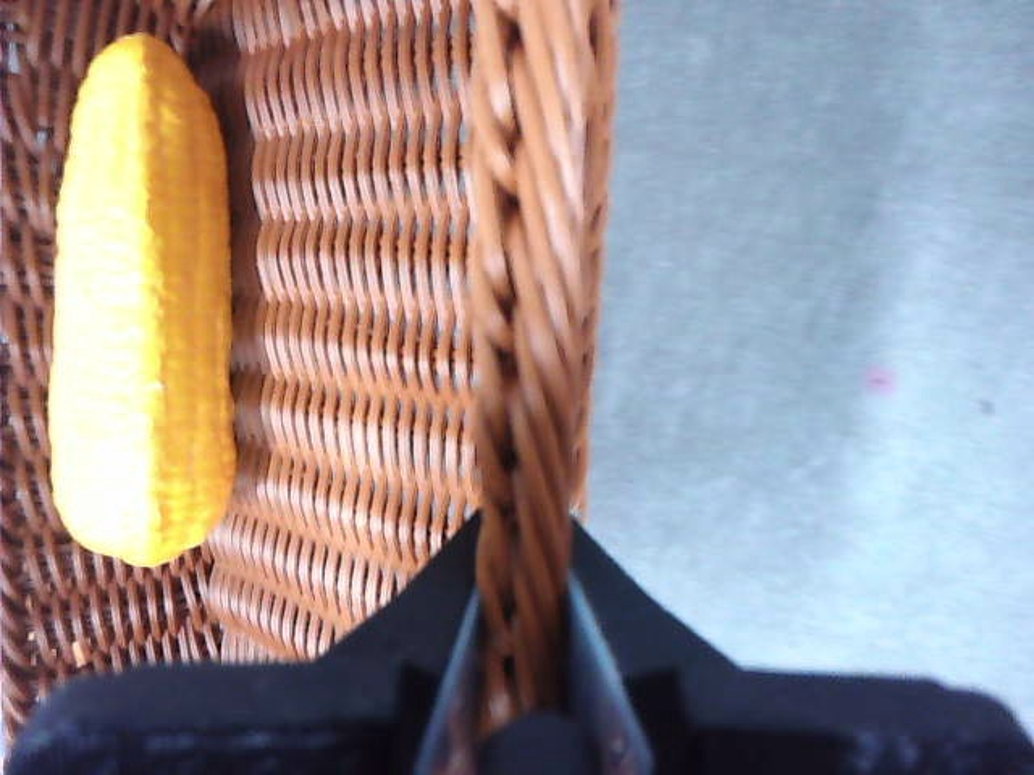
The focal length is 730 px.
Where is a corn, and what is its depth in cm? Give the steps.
Position in the image: (141, 404)
Edges: (133, 36), (144, 565)
Apparent size = sqrt((144 - 133)**2 + (565 - 36)**2) = 529 px
Actual size ~ 14.7 cm
Distance from the camera = focal length * actual size / apparent size = 730 * 14.7 / 529 = 20.3 cm
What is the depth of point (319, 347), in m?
0.203
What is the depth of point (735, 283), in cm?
28.1
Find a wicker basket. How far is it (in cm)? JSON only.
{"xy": [343, 100], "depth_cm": 19.1}
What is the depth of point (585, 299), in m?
0.096
